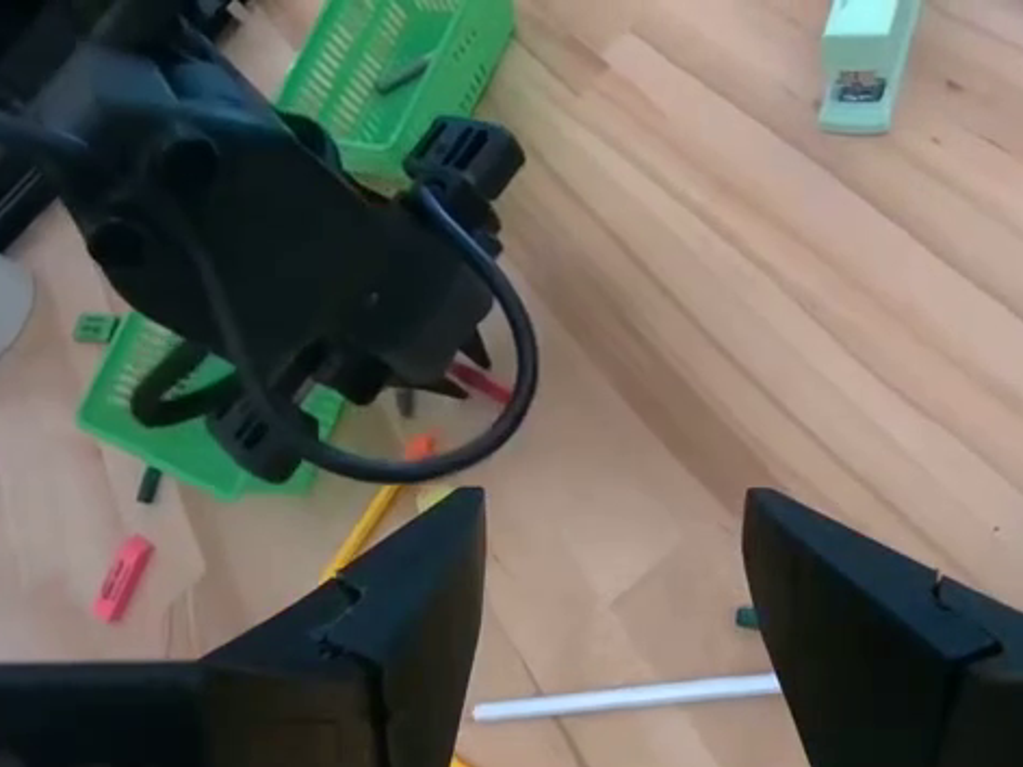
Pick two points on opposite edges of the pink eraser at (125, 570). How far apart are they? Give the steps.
Real size ≈ 5.3 cm
Opposite edges: (102, 619), (142, 537)
Apparent size = √((142 - 102)² + (619 - 537)²) = 91 px
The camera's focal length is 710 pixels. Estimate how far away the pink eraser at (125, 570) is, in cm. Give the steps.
Distance = focal length × real size / apparent size = 710 × 5.3 / 91 = 41.4 cm
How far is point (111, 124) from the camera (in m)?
0.154
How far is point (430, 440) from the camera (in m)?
0.373
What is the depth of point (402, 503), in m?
0.371
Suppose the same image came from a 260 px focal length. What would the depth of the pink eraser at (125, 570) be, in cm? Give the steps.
Distance = focal length × real size / apparent size = 260 × 5.3 / 91 = 15.1 cm
